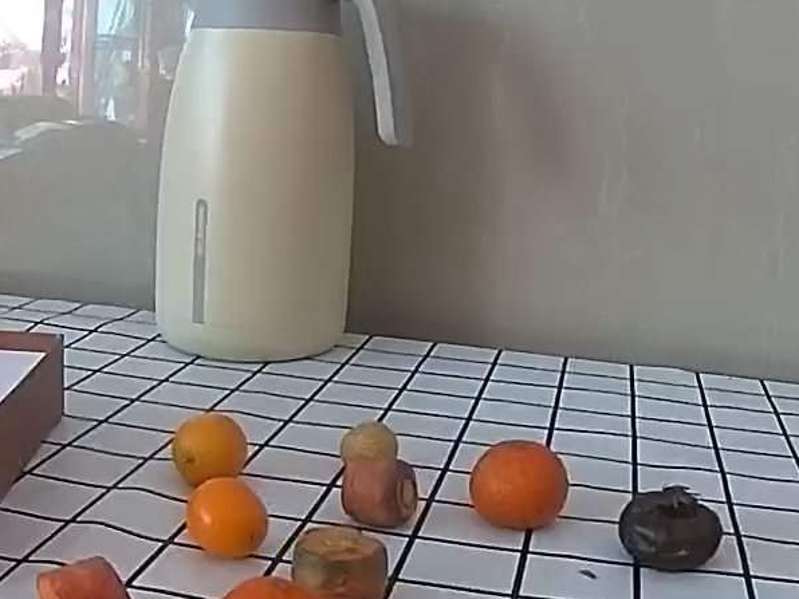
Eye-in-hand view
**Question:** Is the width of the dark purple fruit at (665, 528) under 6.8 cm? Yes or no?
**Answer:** Yes.

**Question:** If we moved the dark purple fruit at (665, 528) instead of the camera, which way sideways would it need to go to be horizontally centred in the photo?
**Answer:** left

